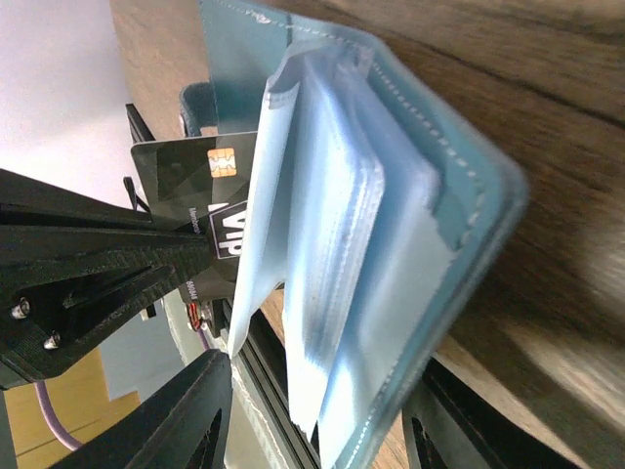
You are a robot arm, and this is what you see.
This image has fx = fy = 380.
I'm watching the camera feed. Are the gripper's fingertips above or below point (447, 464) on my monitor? In the photo, the gripper's fingertips are above point (447, 464).
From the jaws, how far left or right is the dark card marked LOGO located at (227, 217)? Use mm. Something like 32 mm left.
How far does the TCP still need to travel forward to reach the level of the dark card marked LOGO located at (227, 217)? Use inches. The dark card marked LOGO located at (227, 217) is 2.2 in ahead.
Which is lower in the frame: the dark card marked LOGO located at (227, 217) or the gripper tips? The gripper tips are lower in the frame.
